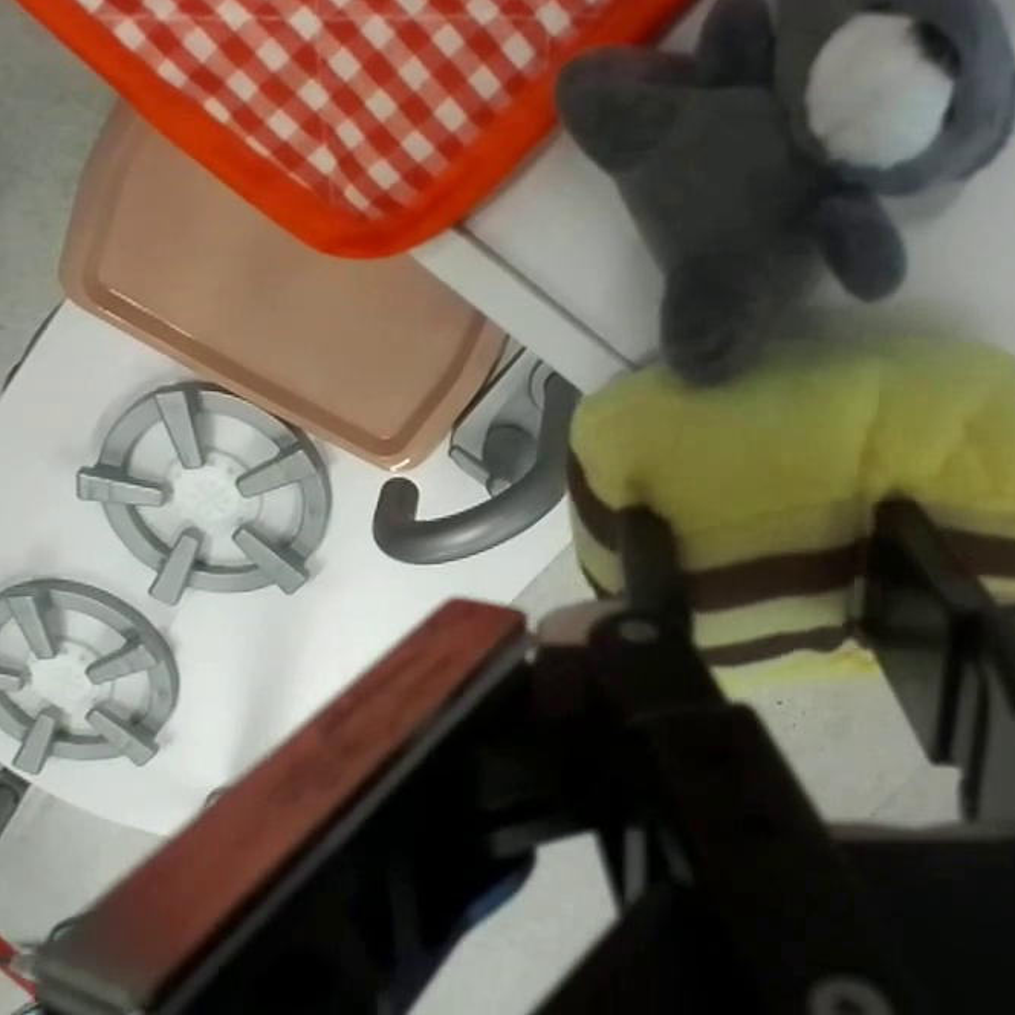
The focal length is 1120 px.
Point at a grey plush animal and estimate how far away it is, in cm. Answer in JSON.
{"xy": [833, 103], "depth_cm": 14.3}
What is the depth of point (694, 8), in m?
0.173
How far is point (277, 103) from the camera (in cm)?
17.8
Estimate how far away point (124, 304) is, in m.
0.594
